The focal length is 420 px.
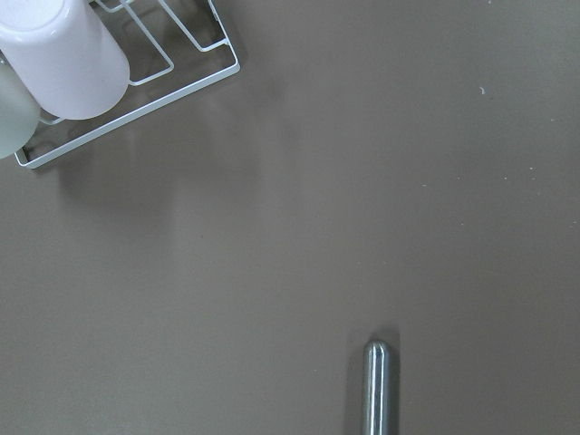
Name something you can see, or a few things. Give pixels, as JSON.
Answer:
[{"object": "wire cup rack", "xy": [136, 112]}]

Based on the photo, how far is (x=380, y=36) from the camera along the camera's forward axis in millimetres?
401

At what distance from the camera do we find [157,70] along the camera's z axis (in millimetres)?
406

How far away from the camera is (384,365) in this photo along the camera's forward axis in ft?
1.211

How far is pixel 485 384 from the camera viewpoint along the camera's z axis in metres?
0.380

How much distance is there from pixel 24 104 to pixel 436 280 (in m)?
0.367

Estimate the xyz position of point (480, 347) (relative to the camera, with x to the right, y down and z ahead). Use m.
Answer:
(0.172, 0.116, 0.382)

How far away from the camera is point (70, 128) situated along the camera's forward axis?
40.7cm

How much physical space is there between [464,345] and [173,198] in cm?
30.1

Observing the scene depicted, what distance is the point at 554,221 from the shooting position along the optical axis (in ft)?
1.263

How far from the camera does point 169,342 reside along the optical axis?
39.3 cm

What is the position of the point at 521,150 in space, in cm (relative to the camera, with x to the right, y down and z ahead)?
(21.4, -6.4, 39.0)

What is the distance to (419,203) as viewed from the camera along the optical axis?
391 millimetres

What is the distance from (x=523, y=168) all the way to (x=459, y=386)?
20.8cm

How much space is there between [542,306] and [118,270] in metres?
0.393
